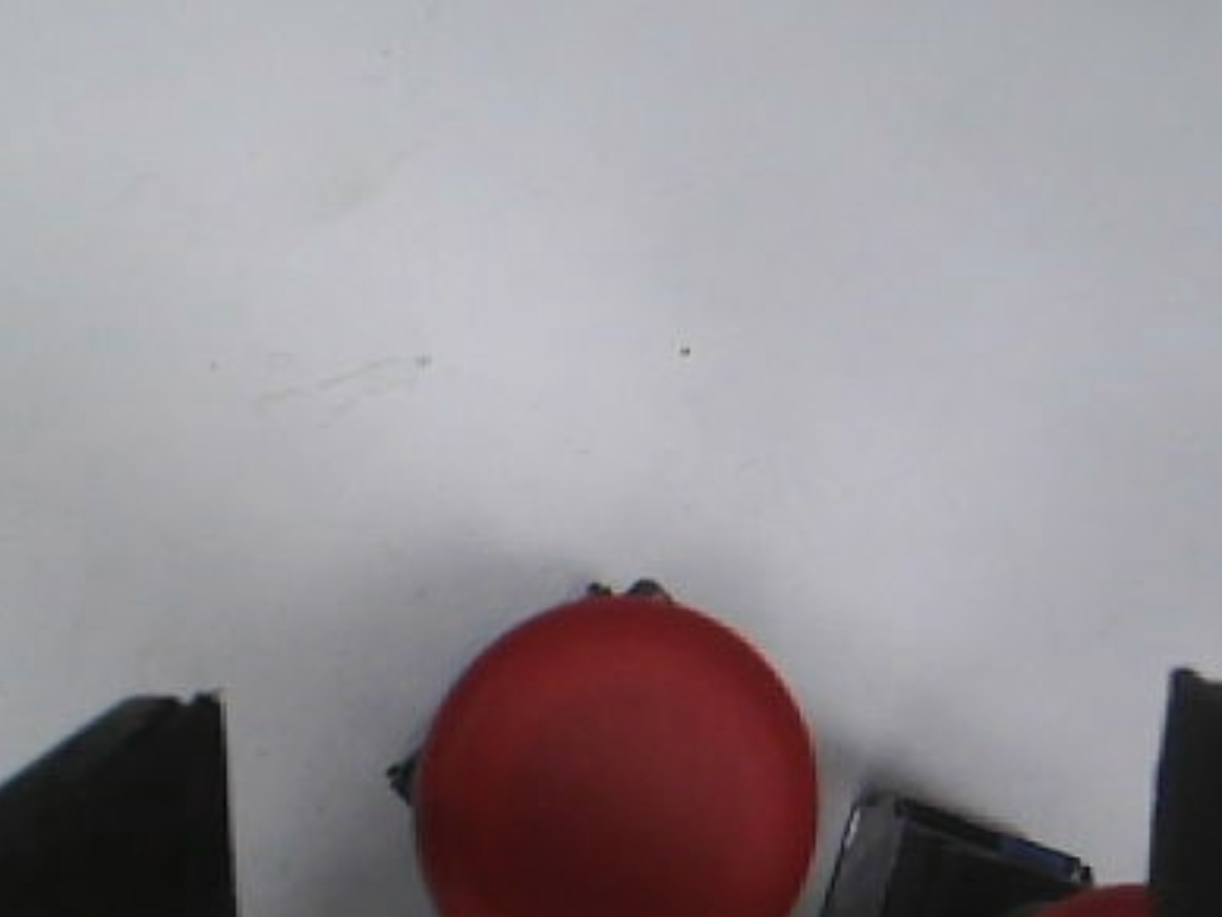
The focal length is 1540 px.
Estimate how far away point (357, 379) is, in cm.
22.2
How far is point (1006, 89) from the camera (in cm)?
24.4
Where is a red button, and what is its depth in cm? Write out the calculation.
Pixel: (615, 770)
Endpoints: (417, 805), (814, 805)
Apparent size = 814 - 417 = 397 px
Physical size ≈ 3.8 cm
Depth = focal length × physical size / apparent size = 1540 × 3.8 / 397 = 14.7 cm
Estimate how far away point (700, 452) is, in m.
0.23
